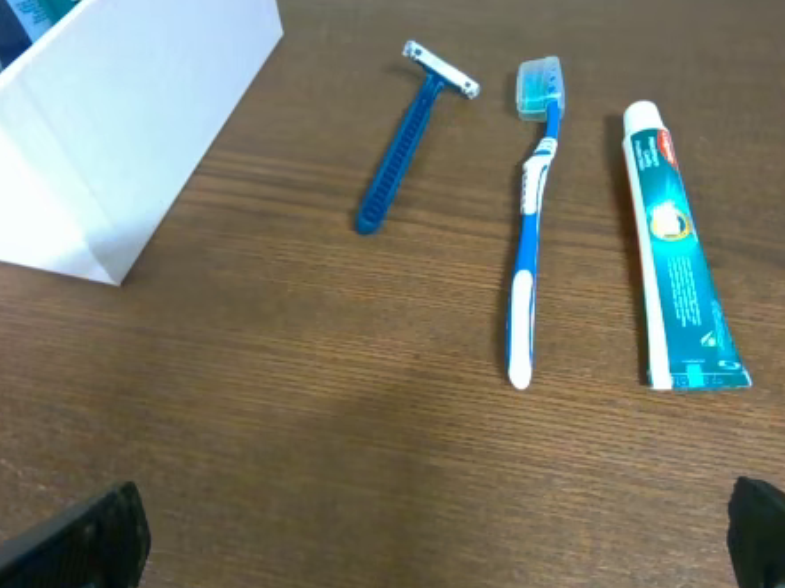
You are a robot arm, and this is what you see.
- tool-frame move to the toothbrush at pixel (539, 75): right by 6 cm, up by 5 cm, forward by 25 cm
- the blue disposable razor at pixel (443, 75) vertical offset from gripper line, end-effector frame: up by 5 cm
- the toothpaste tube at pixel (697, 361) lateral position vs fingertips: right by 10 cm
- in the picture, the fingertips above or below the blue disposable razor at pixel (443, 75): below
